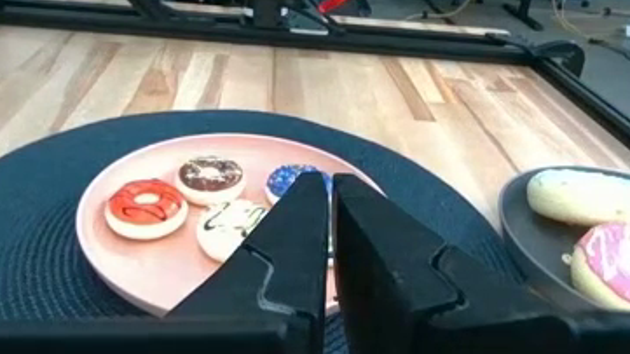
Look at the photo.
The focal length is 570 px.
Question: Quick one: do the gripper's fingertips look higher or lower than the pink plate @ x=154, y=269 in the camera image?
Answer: The gripper's fingertips are higher in the camera image.

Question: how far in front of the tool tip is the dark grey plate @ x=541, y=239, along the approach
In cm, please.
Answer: Around 23.1 cm forward.

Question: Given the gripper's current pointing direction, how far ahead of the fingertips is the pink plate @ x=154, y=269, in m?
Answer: 0.181 m forward.

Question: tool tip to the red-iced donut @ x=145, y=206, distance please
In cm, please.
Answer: roughly 27.5 cm

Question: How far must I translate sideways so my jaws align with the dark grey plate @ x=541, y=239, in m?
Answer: That's 0.161 m right.

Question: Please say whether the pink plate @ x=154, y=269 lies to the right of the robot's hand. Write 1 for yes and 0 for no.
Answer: 0

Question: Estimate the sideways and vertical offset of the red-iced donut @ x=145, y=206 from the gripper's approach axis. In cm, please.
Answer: Shift 10.1 cm left and 12.9 cm down.

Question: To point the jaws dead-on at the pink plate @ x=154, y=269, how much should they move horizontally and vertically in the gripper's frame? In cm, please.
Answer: It's 8.8 cm left and 14.8 cm down in the gripper's frame.

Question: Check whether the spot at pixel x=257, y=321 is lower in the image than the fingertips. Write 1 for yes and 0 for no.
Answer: 1.

